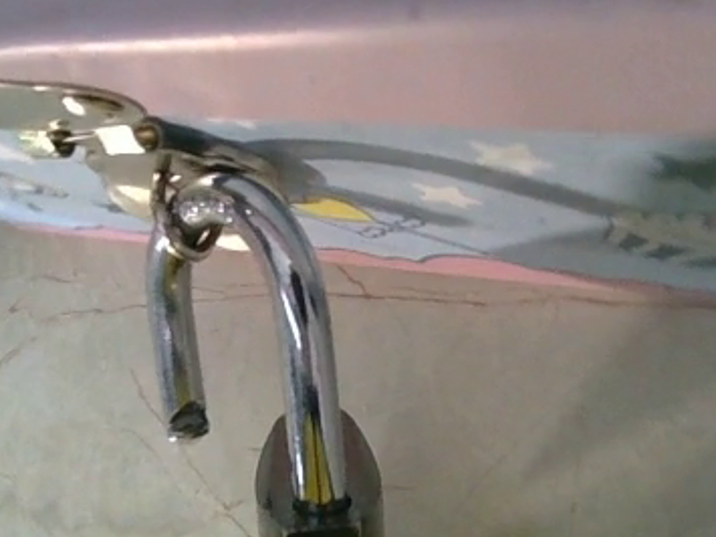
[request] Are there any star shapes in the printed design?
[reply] Yes, there are.
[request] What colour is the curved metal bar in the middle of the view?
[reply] The curved metal bar is silver.
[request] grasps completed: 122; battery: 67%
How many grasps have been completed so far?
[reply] 122 grasps have been completed.
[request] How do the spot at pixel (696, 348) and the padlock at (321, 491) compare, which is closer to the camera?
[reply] The padlock at (321, 491)
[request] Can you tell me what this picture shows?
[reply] An open padlock hangs by its shackle from a shiny metal latch on a pink and blue decorated surface, above a pale surface with thin reddish lines.
